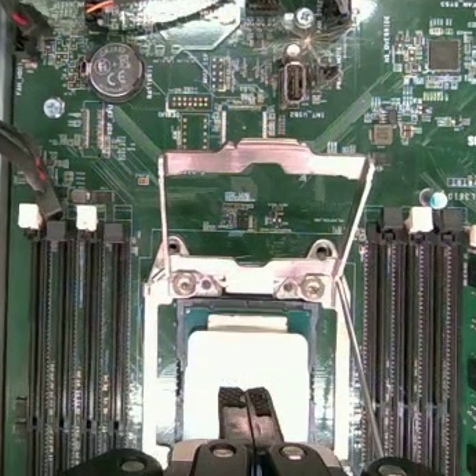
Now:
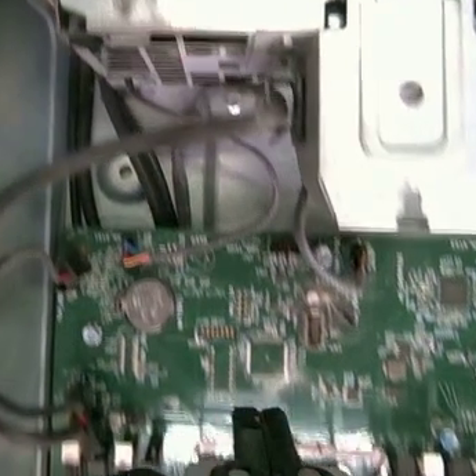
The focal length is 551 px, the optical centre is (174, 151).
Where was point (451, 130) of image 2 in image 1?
out of view
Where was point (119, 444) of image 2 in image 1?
[82, 207]
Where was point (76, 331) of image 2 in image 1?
[36, 106]
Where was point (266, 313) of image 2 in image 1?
[243, 80]
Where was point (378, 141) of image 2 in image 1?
out of view
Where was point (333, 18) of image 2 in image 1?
out of view
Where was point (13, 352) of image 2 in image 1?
out of view
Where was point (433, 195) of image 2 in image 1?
out of view
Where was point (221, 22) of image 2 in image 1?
out of view
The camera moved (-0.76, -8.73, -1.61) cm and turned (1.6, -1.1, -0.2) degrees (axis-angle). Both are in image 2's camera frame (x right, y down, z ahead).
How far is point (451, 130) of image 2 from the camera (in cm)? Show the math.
Match in image 1: out of view, so can't triangulate
Depth ≈ 14.3 cm
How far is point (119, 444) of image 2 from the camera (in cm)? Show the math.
Match in image 1: (82, 207)
Lens distortion: small
With the camera's turn undone = (82, 207) rotated by (-1.6, 1.1, 0.2) degrees = (92, 222)
Parallax in y = 222 − 444 = -222 px
Pixels from centre = 222 − 151 = 71 px
Depth = (focal length × move down − pixels from centre × move ahead) ÷ parallax = (551 × (-8.73) − 71 × (-1.61)) ÷ (-222) = (-4810.23 − (-114.31)) ÷ (-222) = -4695.92 ÷ (-222) = 21.2 cm
